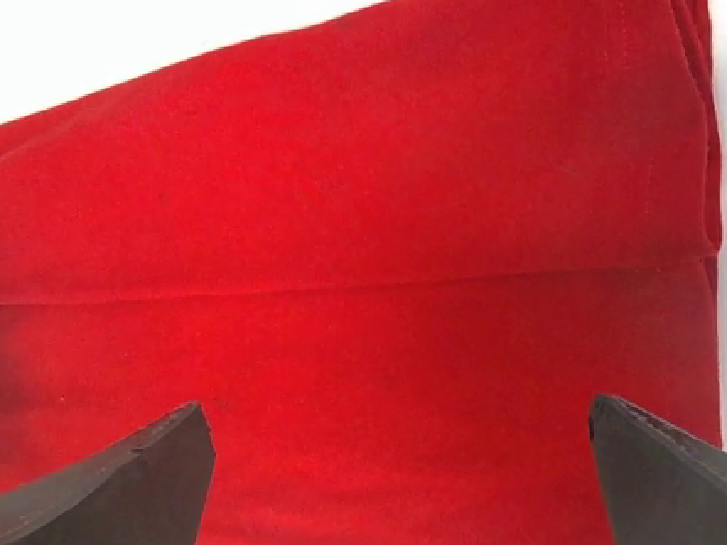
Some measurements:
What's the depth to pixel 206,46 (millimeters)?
282 mm
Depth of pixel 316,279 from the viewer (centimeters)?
25.6 cm
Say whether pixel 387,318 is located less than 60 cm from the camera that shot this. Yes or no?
yes
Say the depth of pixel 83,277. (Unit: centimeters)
31.6 cm
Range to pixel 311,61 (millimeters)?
247 mm
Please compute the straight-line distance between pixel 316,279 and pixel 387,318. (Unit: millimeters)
33 mm
